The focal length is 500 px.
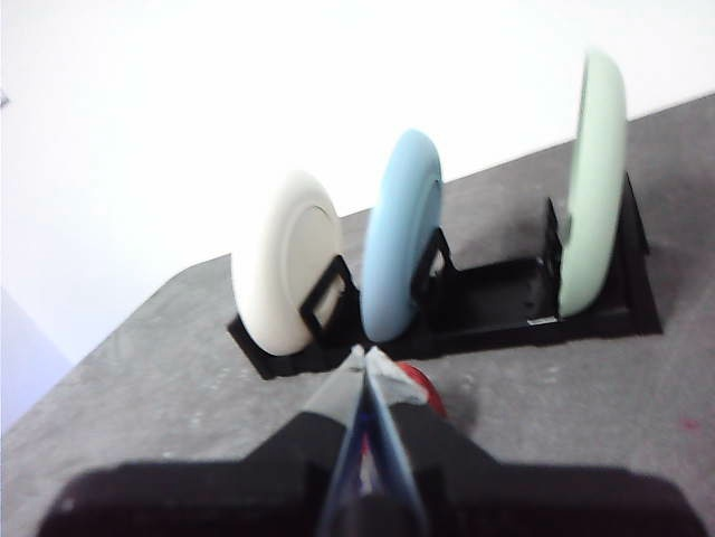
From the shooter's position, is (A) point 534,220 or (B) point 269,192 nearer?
(B) point 269,192

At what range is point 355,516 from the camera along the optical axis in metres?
0.072

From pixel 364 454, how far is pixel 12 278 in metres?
1.432

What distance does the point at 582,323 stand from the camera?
1.287ft

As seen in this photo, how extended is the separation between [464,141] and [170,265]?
0.692 meters

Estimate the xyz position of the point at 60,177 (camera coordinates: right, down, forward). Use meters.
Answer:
(-0.632, -0.185, 1.048)

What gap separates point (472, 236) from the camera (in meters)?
0.632

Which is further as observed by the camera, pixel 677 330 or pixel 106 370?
pixel 106 370

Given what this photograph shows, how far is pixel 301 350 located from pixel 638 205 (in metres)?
0.379

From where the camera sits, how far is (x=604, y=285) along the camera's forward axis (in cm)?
39.2

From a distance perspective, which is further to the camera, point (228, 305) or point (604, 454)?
point (228, 305)

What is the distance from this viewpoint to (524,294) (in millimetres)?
472

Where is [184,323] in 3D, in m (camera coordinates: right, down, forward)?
(-0.302, 0.095, 0.840)

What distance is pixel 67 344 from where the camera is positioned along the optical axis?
4.322 feet

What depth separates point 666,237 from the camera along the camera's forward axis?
456 millimetres

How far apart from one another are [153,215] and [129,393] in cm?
45.3

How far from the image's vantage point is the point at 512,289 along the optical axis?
49.0 centimetres
